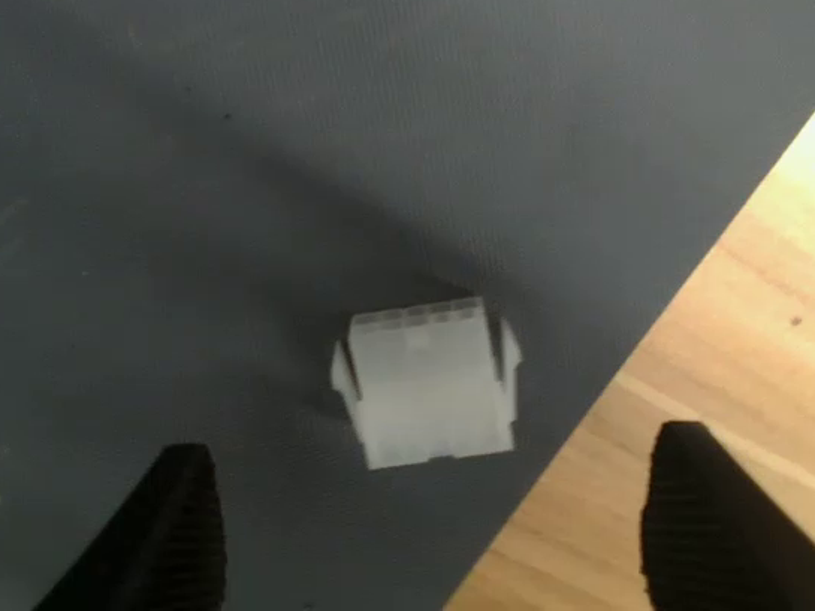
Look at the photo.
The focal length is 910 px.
<question>Give your best guess for how wide the white terminal is.
A) 1.5 cm
B) 3.1 cm
C) 6.7 cm
D) 0.7 cm</question>
<answer>B</answer>
